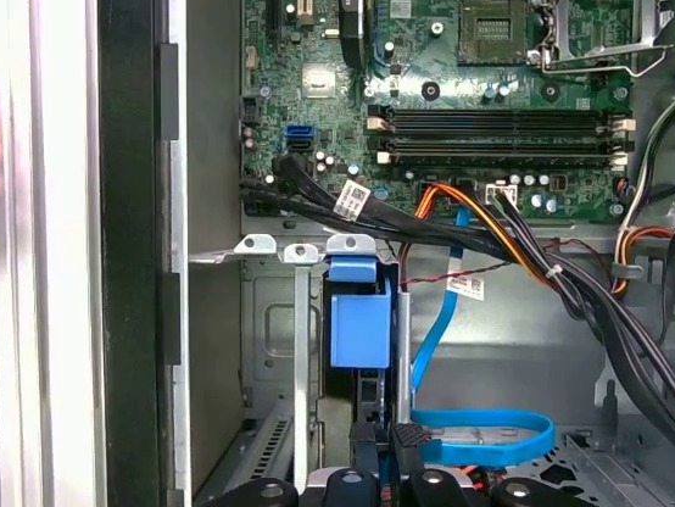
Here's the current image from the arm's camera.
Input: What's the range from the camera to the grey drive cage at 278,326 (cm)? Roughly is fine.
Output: 33 centimeters.
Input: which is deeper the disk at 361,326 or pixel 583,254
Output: Pixel 583,254.
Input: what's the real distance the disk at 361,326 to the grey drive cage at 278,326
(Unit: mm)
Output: 166 millimeters.
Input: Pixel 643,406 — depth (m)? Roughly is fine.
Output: 0.20 meters.
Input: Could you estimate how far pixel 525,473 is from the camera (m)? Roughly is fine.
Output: 0.28 meters.
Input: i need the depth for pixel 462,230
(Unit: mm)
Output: 258 millimeters.
